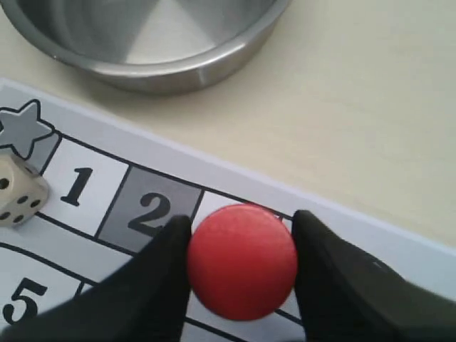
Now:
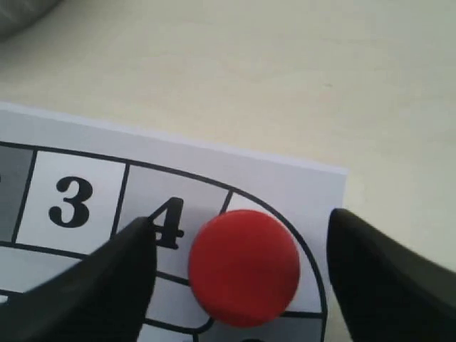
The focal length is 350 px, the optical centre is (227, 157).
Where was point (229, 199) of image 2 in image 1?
hidden
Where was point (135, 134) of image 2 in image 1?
[287, 191]
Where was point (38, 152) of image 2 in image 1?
[204, 191]
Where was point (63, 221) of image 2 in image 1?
hidden
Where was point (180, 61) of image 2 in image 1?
[331, 136]
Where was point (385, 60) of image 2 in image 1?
out of view
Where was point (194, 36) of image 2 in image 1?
[344, 117]
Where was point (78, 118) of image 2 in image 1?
[240, 169]
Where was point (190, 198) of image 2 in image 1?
hidden
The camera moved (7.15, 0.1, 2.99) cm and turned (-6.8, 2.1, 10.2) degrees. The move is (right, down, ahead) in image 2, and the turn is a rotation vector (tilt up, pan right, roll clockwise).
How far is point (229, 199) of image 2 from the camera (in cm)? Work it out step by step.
Same point in image 1: hidden, so can't triangulate
Depth by eye ≈ 16.2 cm
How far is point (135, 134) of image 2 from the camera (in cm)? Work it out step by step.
Same point in image 1: (287, 191)
Lens distortion: small
Corrected for the turn = (287, 191) rotated by (6.8, -2.1, -10.2) degrees = (275, 140)
Disparity in x = 275 - 135 = 140 px
Pixels from centre = 275 - 227 = 48 px
Depth = (focal length · move right - pixels from centre · move ahead) / disparity = (350 · 7.15 - 48 · 2.99) / 140 = (2502.5 - 143.52) / 140 = 2358.98 / 140 = 16.8 cm
